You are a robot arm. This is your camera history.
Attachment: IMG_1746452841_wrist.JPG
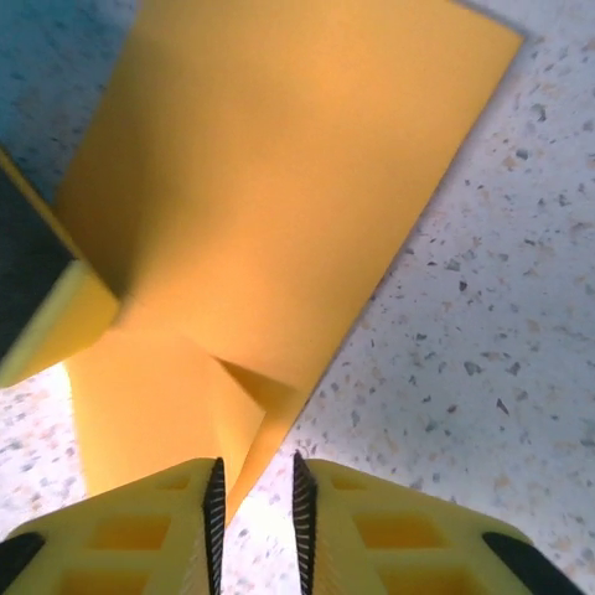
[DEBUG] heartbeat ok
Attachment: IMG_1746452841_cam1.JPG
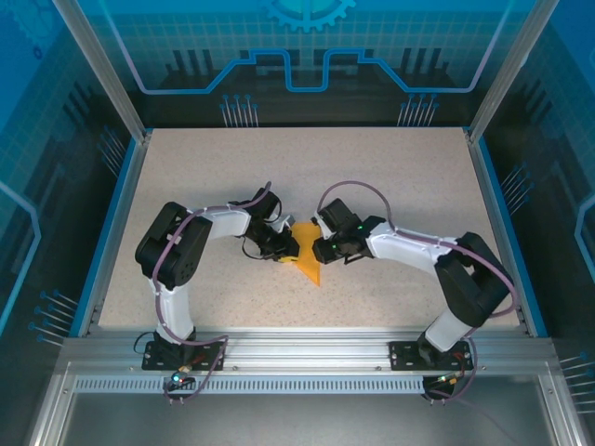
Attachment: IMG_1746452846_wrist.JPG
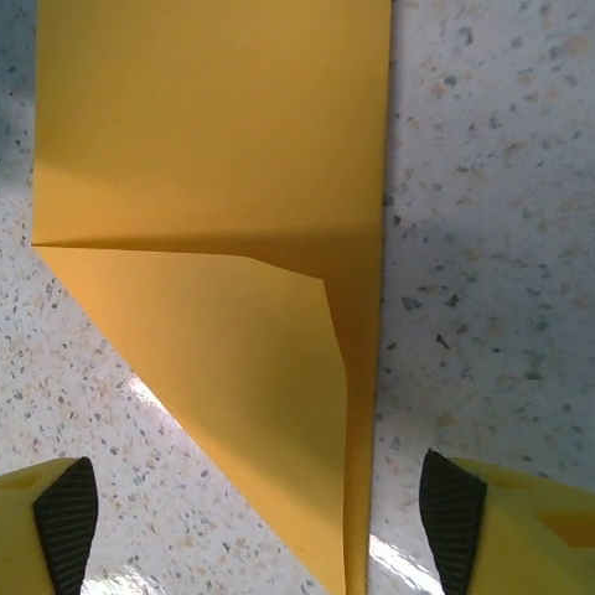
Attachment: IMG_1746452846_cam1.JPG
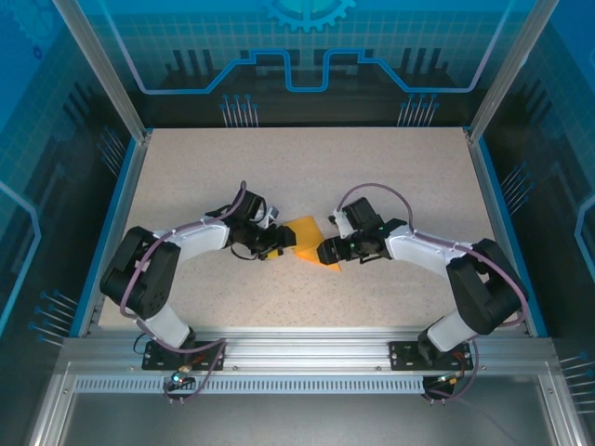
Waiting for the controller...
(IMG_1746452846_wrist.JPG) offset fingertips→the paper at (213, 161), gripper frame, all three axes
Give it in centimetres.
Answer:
1.3 cm to the left, 4.7 cm up and 7.5 cm forward
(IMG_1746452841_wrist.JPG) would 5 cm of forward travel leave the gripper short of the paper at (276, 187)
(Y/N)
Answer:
Y
